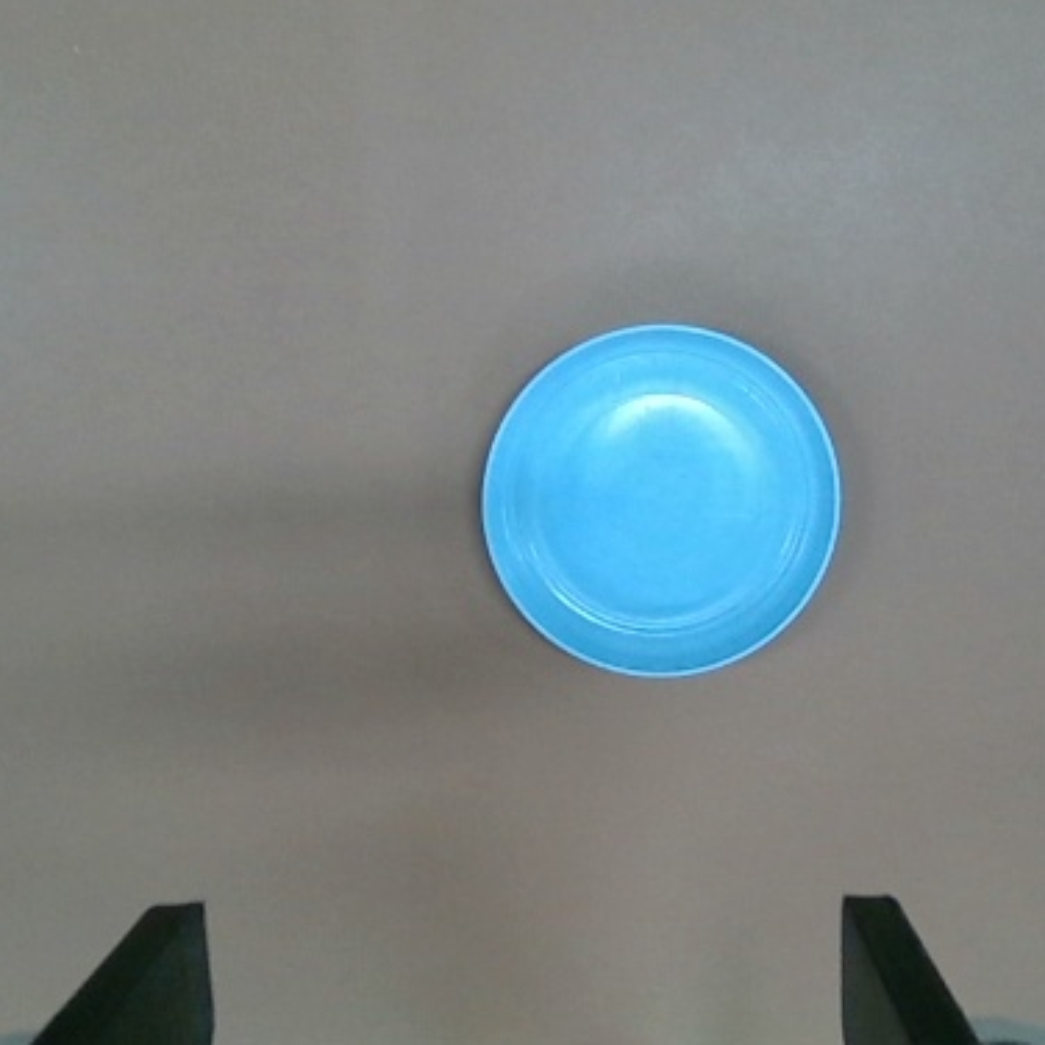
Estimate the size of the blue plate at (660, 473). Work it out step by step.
Actual span: about 19.5 cm
Opposite edges: (484, 500), (837, 500)
Span in the image = 837 - 484 = 353 px
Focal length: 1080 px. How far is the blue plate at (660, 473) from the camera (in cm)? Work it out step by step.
Depth = focal length * actual span / span in the image = 1080 * 19.5 / 353 = 59.7 cm
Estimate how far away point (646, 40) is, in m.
0.57
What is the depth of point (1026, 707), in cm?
63.9
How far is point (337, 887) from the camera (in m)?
0.67
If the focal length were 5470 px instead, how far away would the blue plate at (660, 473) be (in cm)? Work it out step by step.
Depth = focal length * actual span / span in the image = 5470 * 19.5 / 353 = 302.2 cm
